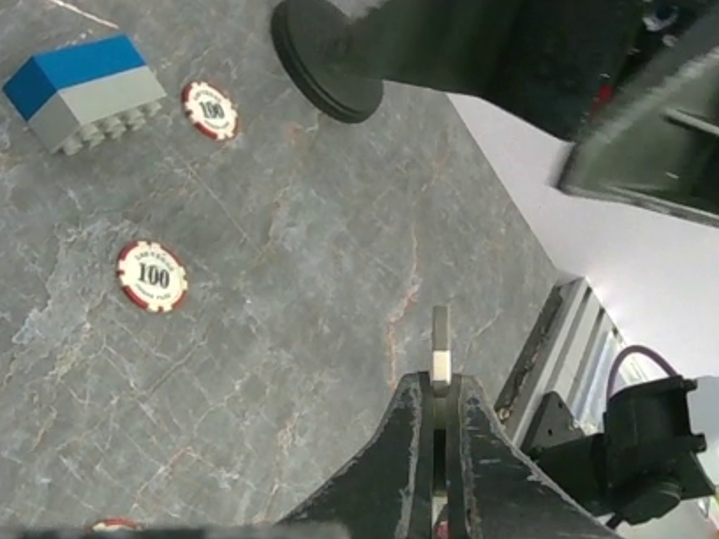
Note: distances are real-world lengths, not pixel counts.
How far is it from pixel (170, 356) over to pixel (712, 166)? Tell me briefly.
Roughly 29.4 cm in a straight line.
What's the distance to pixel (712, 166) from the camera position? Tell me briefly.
20.6 cm, roughly.
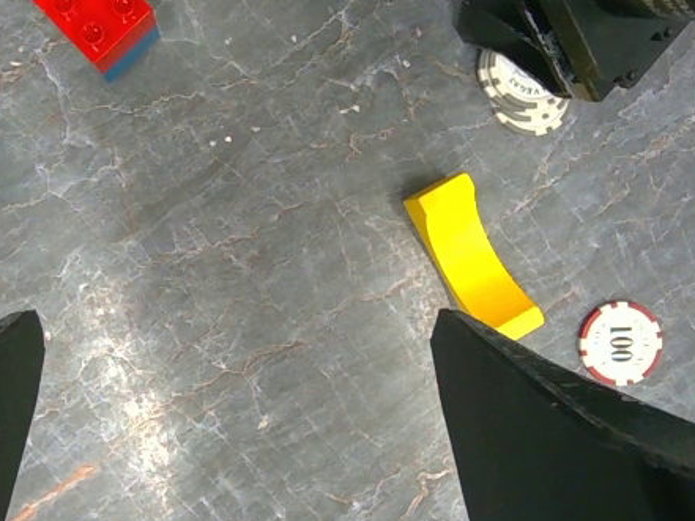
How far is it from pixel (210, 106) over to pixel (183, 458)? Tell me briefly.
Roughly 16.4 cm in a straight line.
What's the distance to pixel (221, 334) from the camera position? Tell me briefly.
31.2 cm, roughly.
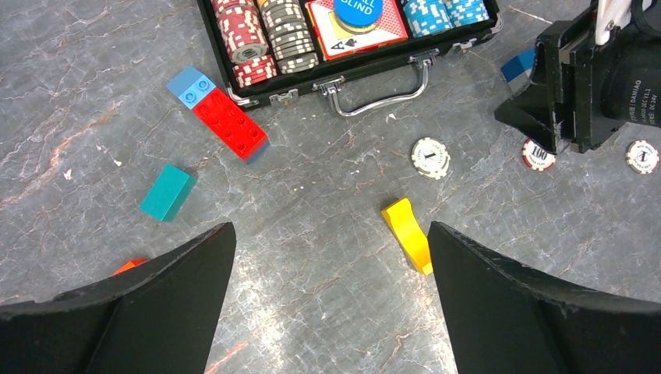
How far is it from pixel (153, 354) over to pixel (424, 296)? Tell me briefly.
Roughly 31.1 cm in a straight line.
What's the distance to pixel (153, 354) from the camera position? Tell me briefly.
8.2 cm, roughly.
